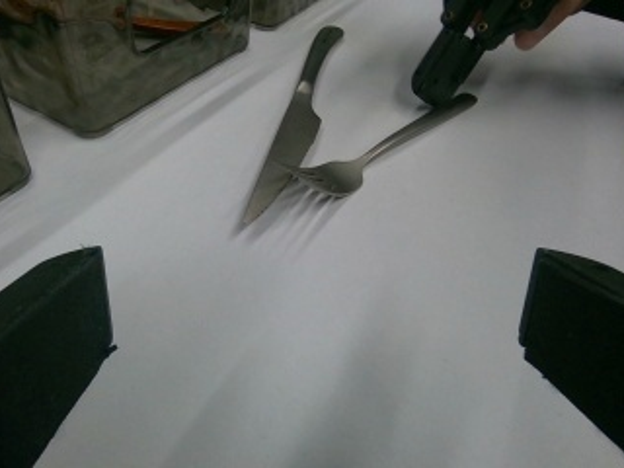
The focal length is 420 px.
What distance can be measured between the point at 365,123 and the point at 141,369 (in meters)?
0.19

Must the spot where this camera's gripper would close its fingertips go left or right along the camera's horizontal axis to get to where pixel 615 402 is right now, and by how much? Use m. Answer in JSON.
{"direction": "right", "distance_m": 0.048}

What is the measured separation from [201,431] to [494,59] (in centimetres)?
36.0

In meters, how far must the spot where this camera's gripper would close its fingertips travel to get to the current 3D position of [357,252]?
0.08

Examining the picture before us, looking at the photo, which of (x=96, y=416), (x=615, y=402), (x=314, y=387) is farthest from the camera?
(x=314, y=387)

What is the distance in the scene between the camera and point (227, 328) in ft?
0.49

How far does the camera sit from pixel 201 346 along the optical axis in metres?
0.14

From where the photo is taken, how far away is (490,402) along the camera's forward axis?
151 millimetres

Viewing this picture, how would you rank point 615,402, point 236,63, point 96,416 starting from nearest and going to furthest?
point 615,402 → point 96,416 → point 236,63

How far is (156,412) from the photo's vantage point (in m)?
0.13

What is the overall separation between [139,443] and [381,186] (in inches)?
6.27

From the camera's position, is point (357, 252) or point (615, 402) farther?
point (357, 252)

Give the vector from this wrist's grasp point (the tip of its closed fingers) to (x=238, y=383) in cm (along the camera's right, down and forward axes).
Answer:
(-2.4, 4.2, 2.4)

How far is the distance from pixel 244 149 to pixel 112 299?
0.11m

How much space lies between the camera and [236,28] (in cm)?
27.4

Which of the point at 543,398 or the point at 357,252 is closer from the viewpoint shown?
the point at 543,398

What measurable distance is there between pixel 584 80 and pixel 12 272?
1.373ft

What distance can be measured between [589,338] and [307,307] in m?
0.10

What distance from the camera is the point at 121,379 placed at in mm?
131

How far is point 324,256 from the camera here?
18.3 centimetres

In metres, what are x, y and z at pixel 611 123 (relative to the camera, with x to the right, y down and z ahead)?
(0.212, -0.078, 0.318)

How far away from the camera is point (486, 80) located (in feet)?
1.08

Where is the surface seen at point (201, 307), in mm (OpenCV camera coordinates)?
(-41, 27, 155)

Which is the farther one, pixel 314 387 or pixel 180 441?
pixel 314 387

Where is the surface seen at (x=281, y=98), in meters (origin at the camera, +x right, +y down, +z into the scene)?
(-0.019, -0.085, 0.264)

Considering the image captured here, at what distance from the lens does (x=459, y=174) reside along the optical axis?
0.794ft

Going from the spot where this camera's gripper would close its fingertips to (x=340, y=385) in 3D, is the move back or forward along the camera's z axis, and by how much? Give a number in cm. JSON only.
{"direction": "forward", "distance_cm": 3.1}
